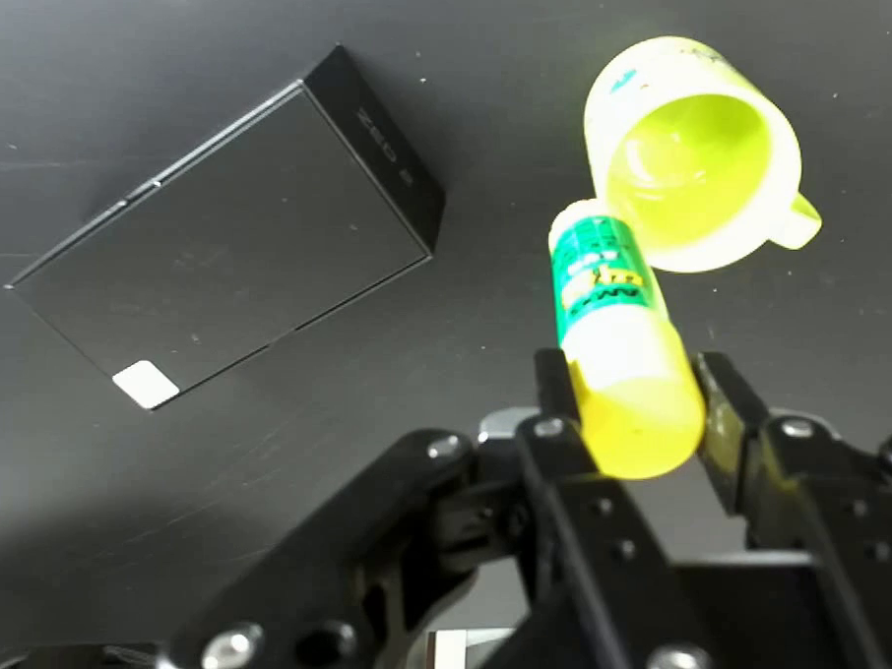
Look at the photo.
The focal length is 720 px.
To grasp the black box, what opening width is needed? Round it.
Edge to edge, the black box spans 10 cm.
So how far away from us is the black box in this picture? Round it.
Along the camera's viewing axis, the black box is 36 cm out.
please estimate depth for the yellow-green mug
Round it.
In camera coordinates, the yellow-green mug has a depth of 39 cm.
